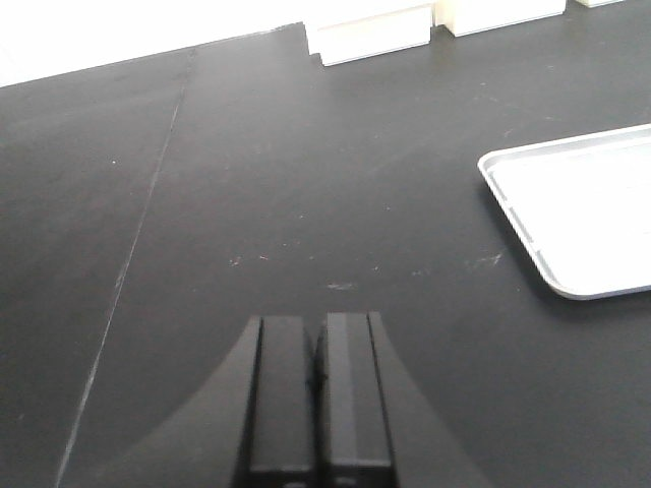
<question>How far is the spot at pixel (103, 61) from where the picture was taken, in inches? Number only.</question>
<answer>30.7</answer>
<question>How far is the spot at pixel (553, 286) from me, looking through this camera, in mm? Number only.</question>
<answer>267</answer>
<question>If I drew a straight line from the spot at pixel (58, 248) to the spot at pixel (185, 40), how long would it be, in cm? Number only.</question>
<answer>47.5</answer>
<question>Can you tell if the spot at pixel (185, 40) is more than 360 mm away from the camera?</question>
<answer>Yep.</answer>
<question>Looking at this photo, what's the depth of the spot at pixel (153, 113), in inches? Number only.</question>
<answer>23.3</answer>
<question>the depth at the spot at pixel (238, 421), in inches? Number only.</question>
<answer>3.0</answer>
